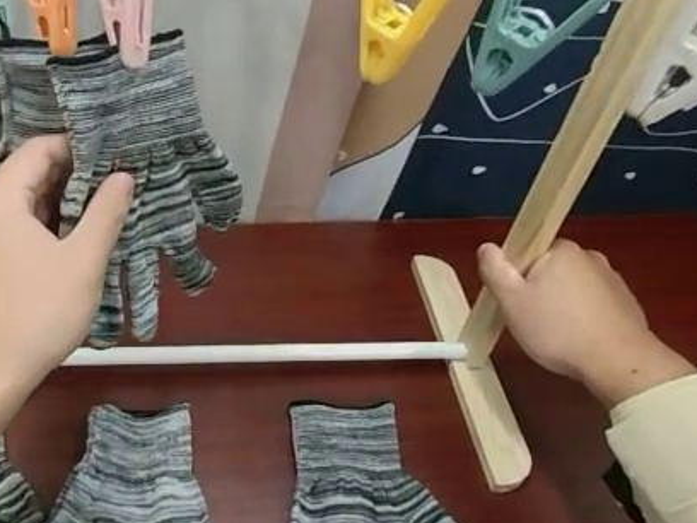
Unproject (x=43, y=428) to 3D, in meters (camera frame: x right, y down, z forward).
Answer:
(-0.197, 0.121, 0.500)

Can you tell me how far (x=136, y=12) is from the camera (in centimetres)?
33.3

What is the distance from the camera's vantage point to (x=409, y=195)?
0.70m

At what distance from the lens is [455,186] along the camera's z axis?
71.0cm

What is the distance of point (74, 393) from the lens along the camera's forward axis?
1.760ft

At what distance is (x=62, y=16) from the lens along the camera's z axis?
1.187 feet

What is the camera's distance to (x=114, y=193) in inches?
14.61

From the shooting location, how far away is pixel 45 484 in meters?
0.46

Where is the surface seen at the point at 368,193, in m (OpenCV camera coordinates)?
(0.016, -0.064, 0.694)

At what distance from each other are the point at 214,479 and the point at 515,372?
229 mm

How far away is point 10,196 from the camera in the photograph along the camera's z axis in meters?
0.33

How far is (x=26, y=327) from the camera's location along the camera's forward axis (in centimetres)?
32.6

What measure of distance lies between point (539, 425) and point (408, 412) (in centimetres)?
8.6

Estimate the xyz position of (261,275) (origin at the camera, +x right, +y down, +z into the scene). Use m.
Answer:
(-0.071, 0.013, 0.648)
